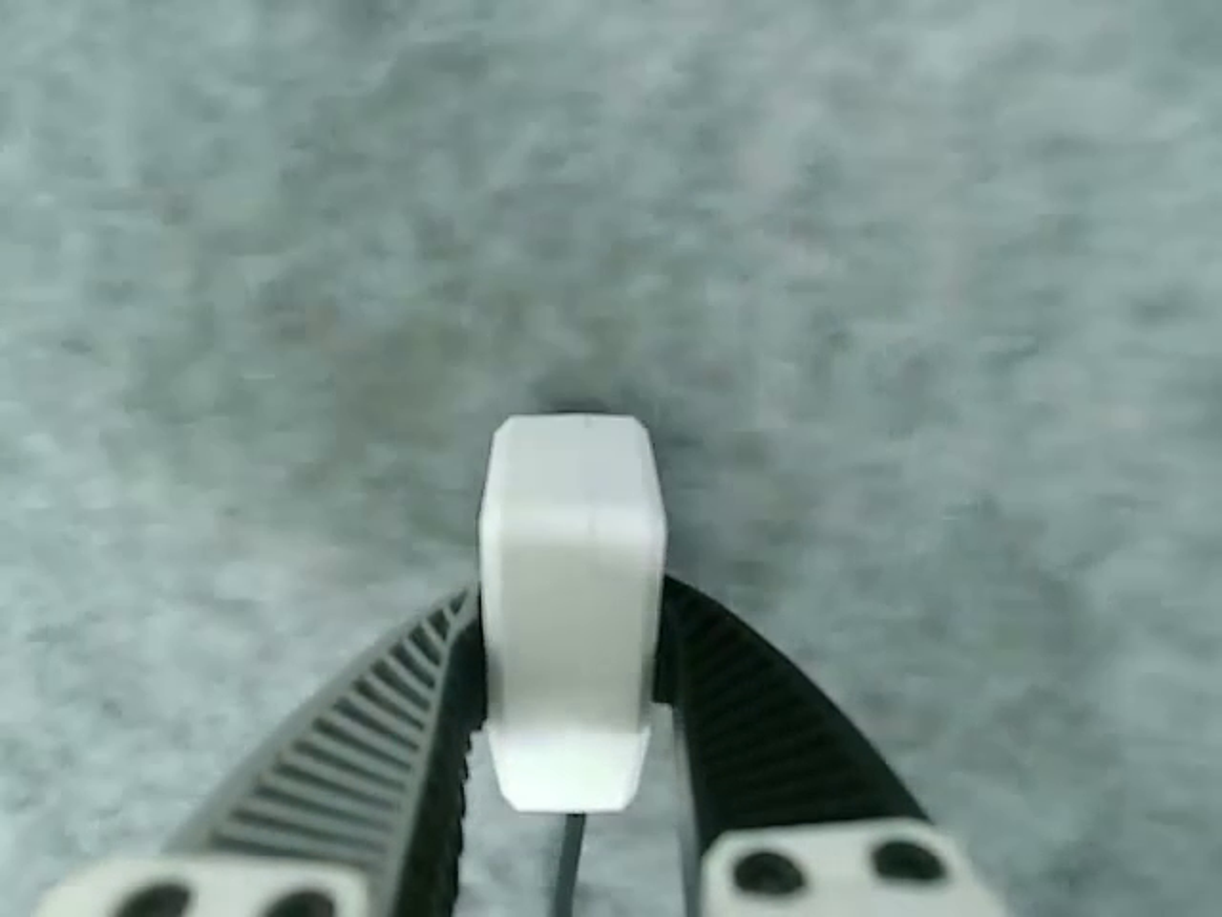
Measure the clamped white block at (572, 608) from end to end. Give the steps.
Actual size ≈ 5.7 cm
Edge pixels: (572, 415), (572, 812)
Size in pixels = 812 − 415 = 397 px
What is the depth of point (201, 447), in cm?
13.2
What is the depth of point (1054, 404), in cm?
11.4
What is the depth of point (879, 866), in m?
0.076
